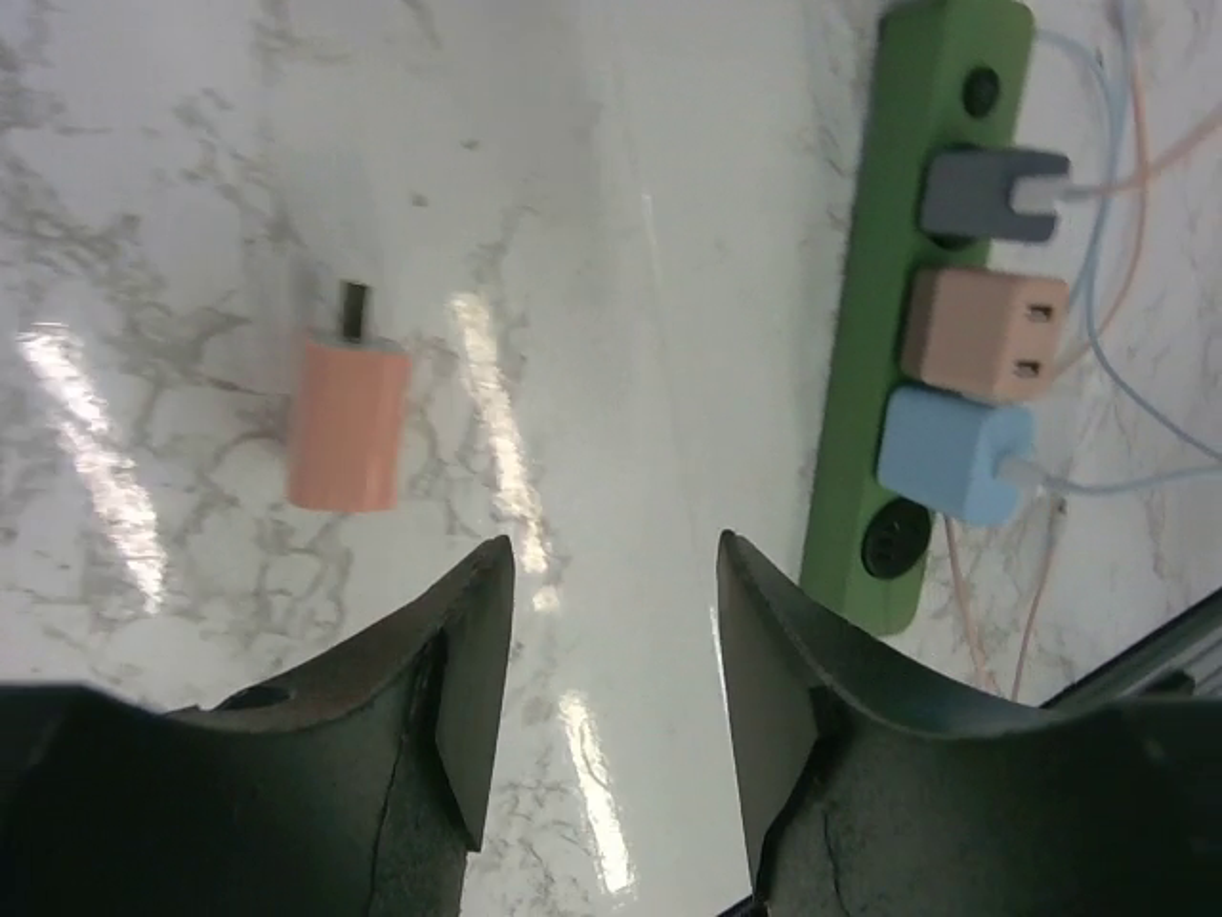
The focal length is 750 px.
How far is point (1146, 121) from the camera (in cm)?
35.5
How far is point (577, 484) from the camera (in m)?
0.269
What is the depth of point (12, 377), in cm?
18.6
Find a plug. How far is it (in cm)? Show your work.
Position in the image: (982, 339)
Opposite edges: (908, 323), (1057, 346)
Apparent size = √((1057 − 908)² + (346 − 323)²) = 151 px
True size ≈ 4.8 cm
Depth = focal length × true size / apparent size = 750 × 4.8 / 151 = 23.8 cm
